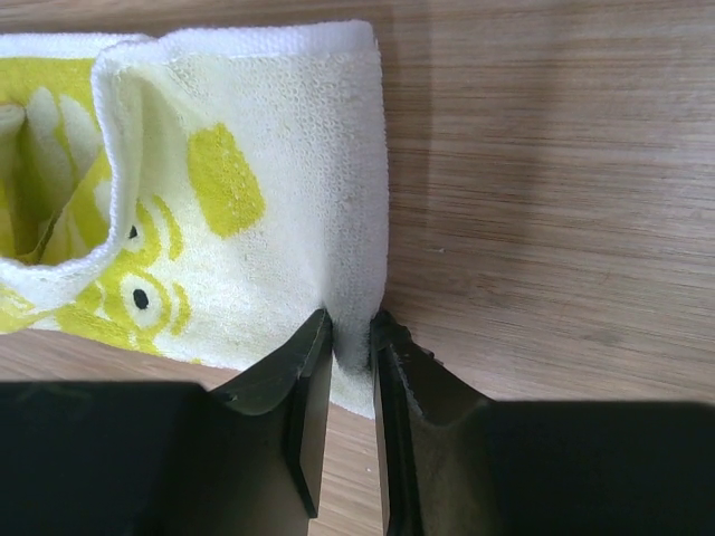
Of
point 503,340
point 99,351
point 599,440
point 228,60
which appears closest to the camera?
point 599,440

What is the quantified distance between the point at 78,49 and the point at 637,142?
16.5 centimetres

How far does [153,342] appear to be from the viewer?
0.186 meters

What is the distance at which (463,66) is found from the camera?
103 mm

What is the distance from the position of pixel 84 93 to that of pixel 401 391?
0.143 meters

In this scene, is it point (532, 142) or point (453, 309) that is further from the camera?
point (453, 309)

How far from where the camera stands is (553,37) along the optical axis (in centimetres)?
9.3

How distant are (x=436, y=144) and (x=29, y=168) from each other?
160 millimetres

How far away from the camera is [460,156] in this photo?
11.3 cm

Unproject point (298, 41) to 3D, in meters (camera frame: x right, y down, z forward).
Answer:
(-0.015, -0.055, 0.106)

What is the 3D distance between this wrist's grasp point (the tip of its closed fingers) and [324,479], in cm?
11.2

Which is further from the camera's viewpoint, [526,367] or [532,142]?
[526,367]

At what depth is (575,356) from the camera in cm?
12.8

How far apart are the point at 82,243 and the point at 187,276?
1.76 inches

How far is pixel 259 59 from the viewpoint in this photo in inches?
4.36

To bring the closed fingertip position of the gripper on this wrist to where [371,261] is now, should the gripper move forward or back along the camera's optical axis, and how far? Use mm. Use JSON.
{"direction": "back", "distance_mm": 19}

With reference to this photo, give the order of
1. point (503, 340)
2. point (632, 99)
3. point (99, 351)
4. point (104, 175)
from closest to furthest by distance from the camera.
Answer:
point (632, 99), point (503, 340), point (104, 175), point (99, 351)

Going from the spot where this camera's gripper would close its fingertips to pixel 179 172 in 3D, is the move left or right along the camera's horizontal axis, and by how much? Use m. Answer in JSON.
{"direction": "left", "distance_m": 0.056}

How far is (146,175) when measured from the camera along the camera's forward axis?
5.85 inches

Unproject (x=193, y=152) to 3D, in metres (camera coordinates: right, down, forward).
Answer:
(-0.052, -0.036, 0.138)

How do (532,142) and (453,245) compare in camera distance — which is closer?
(532,142)

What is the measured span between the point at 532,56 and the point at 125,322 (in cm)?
18.0

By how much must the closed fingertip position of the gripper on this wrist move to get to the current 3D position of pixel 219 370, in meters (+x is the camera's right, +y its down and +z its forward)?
(-0.062, 0.030, 0.054)

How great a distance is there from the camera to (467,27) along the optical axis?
3.88 inches

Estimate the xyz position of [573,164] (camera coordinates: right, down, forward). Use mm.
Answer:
(51, -25, 104)

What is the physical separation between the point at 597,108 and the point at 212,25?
10.4 cm

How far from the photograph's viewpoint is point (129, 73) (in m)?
0.128
